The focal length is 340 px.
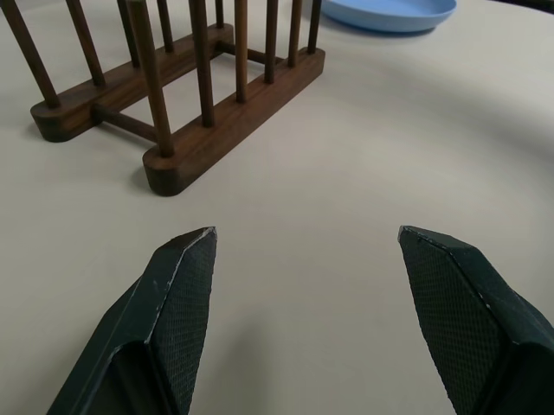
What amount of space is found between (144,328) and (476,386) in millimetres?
64

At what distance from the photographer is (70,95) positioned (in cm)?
23.0

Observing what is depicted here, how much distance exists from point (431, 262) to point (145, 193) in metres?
0.163

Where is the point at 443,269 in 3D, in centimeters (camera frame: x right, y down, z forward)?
(3.8, 1.4, 7.8)

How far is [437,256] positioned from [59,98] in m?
0.252

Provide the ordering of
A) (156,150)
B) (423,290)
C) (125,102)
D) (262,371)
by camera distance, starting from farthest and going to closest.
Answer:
(125,102), (156,150), (262,371), (423,290)

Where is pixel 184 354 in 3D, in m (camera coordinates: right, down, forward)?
(-0.020, 0.031, 0.071)

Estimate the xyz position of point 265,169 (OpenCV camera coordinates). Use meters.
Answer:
(-0.008, -0.025, 0.219)

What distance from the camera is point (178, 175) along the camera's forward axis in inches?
7.44

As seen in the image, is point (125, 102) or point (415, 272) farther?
point (125, 102)

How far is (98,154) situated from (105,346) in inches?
7.60

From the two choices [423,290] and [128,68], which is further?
[128,68]

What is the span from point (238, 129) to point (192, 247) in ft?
0.515

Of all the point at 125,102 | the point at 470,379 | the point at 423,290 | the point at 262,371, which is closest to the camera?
the point at 470,379

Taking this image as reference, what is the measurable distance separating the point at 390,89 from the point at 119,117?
0.227m

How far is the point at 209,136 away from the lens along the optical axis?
0.207 meters

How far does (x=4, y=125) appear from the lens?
0.240 meters

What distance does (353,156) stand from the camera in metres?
0.234

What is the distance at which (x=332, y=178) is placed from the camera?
0.709 ft

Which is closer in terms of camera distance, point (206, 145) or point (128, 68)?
point (206, 145)

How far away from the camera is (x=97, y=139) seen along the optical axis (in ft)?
0.756

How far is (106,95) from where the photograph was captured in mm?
236

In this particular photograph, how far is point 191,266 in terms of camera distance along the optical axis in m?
0.082
